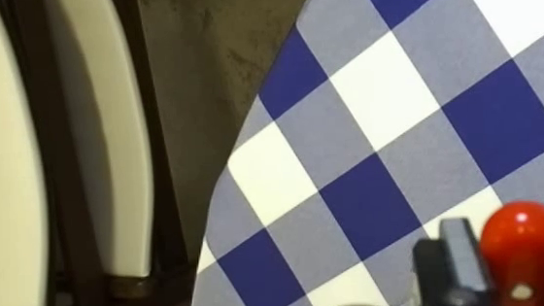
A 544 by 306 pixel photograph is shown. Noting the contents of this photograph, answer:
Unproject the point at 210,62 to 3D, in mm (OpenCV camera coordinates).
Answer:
(-124, -187, 1529)

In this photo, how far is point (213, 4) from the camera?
150.2 cm

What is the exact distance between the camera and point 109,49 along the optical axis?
99.4cm

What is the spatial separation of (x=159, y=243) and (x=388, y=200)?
70.7 centimetres

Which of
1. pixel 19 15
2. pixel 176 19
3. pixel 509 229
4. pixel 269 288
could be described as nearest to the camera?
pixel 509 229

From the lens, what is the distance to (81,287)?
3.036 feet

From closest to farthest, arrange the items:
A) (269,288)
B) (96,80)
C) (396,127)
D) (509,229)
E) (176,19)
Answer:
(509,229) < (396,127) < (269,288) < (96,80) < (176,19)

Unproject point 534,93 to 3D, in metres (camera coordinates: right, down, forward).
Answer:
(0.117, -0.027, 0.307)

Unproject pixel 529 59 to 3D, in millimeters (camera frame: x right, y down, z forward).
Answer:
(114, -42, 306)

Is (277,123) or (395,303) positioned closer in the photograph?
(395,303)

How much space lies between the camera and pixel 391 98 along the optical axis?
13.68 inches

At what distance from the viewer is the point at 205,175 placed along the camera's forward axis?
62.14 inches

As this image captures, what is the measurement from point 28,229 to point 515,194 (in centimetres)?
60.8

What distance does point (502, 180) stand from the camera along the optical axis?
32.1 centimetres

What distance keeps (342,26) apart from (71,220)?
0.642 meters

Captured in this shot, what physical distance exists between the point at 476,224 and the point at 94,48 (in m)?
0.763

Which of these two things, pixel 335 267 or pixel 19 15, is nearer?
pixel 335 267

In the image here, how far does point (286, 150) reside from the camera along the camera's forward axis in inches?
15.24

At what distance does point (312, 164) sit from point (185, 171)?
4.093 feet

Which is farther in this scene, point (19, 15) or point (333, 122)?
point (19, 15)

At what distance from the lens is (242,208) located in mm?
410

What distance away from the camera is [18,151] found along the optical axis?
2.691 feet

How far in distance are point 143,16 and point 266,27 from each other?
0.320 metres
